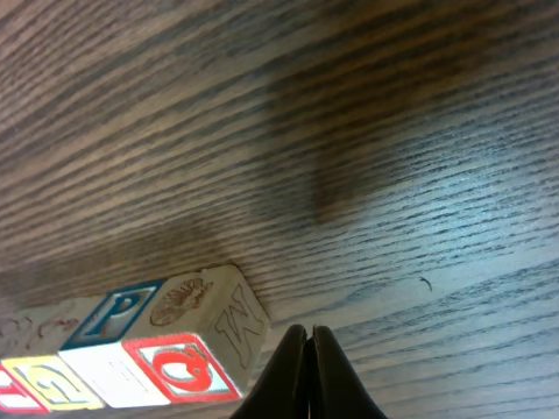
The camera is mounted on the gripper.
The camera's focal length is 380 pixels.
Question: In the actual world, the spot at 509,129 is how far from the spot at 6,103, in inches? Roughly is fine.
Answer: 6in

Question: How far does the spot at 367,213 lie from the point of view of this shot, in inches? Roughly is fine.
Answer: 4in

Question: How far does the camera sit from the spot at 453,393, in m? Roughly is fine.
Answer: 0.13m

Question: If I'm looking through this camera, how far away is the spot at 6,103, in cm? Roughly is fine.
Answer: 12cm

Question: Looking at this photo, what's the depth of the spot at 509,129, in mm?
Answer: 84mm

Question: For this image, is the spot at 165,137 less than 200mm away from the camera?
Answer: yes

